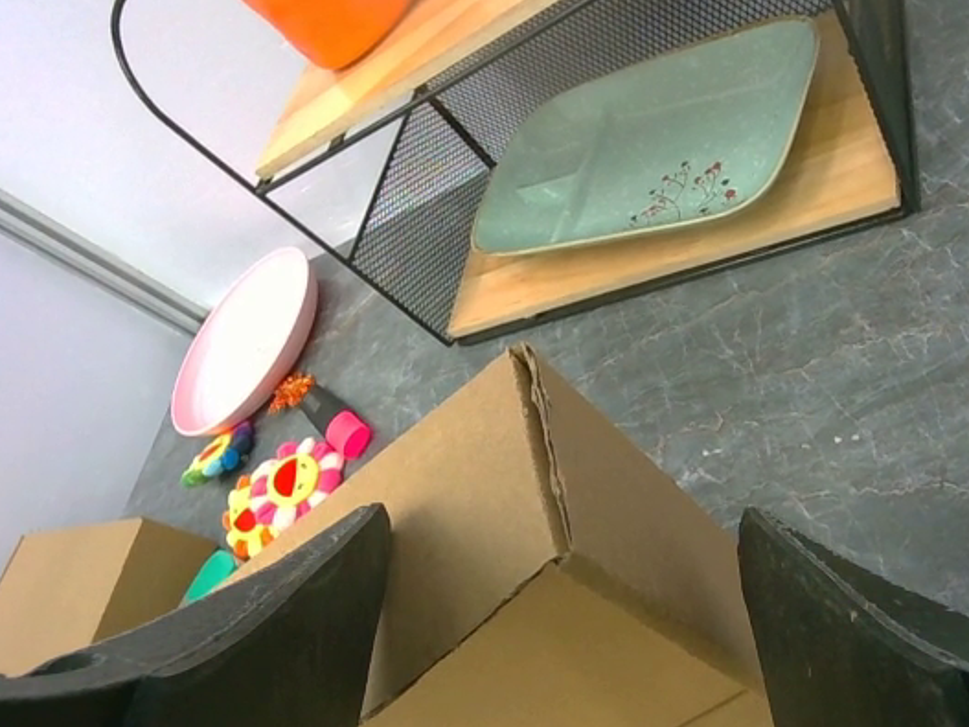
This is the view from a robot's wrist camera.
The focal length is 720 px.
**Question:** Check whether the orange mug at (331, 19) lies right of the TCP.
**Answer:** Nope

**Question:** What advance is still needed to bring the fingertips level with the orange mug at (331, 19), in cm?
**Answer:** 28.1 centimeters

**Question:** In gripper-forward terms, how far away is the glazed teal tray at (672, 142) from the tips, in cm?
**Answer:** 30.8 centimeters

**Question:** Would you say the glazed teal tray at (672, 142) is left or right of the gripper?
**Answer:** Right

